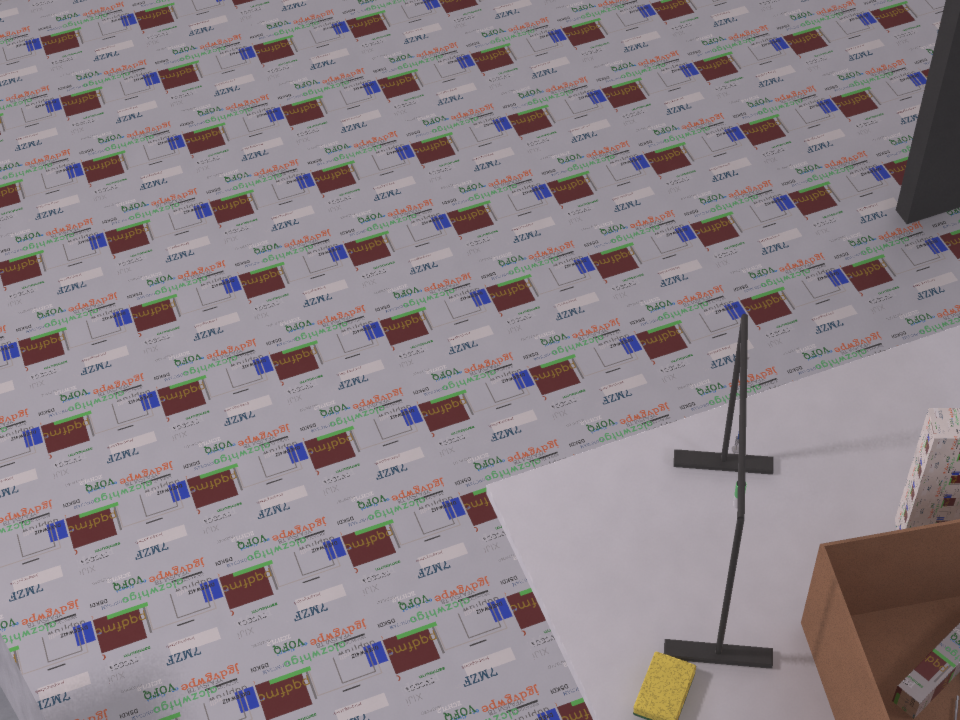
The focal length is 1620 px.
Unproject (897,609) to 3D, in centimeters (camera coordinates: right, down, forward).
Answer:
(63.1, 37.7, 245.1)

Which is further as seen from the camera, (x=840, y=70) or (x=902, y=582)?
(x=840, y=70)

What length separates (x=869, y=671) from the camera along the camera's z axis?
2147 mm

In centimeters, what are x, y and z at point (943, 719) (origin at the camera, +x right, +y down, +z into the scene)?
(66.7, 51.8, 233.5)

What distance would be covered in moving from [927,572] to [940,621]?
0.100 meters

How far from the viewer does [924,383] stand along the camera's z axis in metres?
2.723

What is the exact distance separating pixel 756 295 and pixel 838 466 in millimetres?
1433

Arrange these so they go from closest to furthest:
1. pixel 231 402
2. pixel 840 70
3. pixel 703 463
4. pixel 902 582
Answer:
pixel 902 582
pixel 703 463
pixel 231 402
pixel 840 70

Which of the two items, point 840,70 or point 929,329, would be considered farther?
point 840,70

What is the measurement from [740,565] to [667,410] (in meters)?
1.302

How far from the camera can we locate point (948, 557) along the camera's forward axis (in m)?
2.362

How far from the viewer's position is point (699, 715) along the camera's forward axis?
235.5cm

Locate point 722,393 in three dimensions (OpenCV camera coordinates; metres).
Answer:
(0.572, 0.079, 3.824)

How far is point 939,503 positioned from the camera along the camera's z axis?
2.423 m

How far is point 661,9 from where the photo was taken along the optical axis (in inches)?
185.61

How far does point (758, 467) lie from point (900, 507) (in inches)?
9.14

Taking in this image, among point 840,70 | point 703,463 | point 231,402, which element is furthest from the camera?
point 840,70

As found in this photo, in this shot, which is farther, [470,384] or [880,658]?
[470,384]

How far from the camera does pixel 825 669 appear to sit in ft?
7.712

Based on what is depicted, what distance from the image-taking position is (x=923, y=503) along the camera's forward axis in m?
2.424

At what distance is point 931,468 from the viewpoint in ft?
7.722

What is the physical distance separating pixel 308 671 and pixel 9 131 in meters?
1.920

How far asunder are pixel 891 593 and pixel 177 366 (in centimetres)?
205.1
